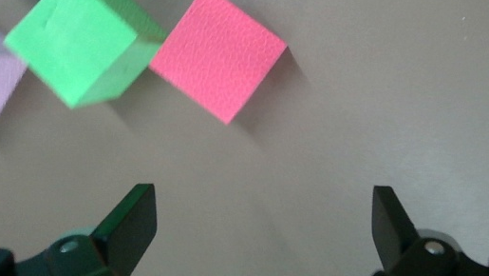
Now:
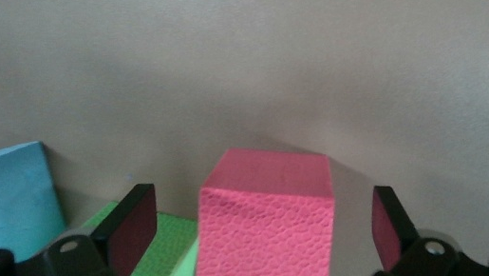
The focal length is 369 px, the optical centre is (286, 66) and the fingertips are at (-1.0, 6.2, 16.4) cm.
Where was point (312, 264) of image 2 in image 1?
[245, 77]
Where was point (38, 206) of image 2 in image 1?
out of view
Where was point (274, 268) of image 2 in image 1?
[218, 66]
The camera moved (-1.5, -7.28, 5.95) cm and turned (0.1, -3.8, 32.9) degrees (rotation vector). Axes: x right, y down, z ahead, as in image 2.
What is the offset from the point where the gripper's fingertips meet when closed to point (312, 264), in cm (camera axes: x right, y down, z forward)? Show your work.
Same point in image 1: (245, 77)
Lens distortion: small
Without the rotation = (245, 77) rotated by (-0.1, 3.8, -32.9) degrees = (281, 91)
Shift in y = 91 − 264 = -173 px
Pixels from centre = 91 − 66 = 25 px
Depth = (focal length × move down − pixels from centre × move ahead) ÷ shift = (369 × (-7.28) − 25 × 5.95) ÷ (-173) = (-2686.32 − 148.75) ÷ (-173) = -2835.07 ÷ (-173) = 16.4 cm
Right of the camera = (x − centre x) × depth ÷ focal length = (312 − 286) × 16.4 ÷ 369 = 1.2 cm
Down from the camera = (y − centre y) × depth ÷ focal length = (264 − 66) × 16.4 ÷ 369 = 8.8 cm
From the fingertips = (right, down, depth) − fingertips = (1.2, 8.8, 16.4) − (-1.0, 6.2, 16.4) = (2.2, 2.6, 0.0) cm
Would the fingertips close on that exact spot? no
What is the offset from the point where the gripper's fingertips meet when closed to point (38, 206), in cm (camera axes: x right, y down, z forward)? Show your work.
Same point in image 1: out of view, so can't triangulate
Depth by eye ≈ 21.5 cm
Right of the camera ≈ -14.7 cm
Down from the camera ≈ 8.2 cm
From the fingertips = (right, down, depth) − fingertips = (-14.7, 8.2, 21.5) − (-1.0, 6.2, 16.4) = (-13.7, 2.0, 5.1) cm
Would the fingertips close on that exact spot? no
